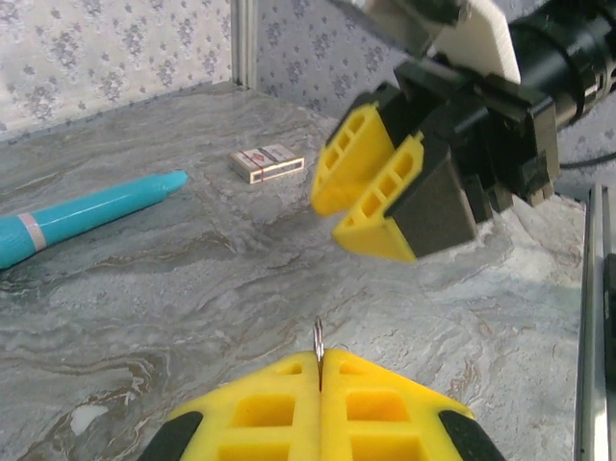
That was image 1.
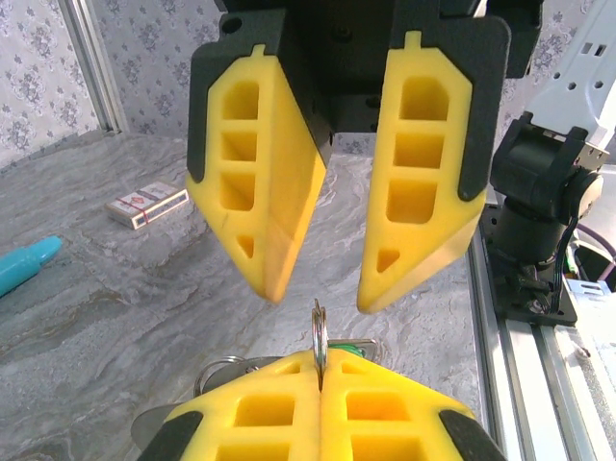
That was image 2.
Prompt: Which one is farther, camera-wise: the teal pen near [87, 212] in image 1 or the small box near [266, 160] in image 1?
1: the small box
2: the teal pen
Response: 1

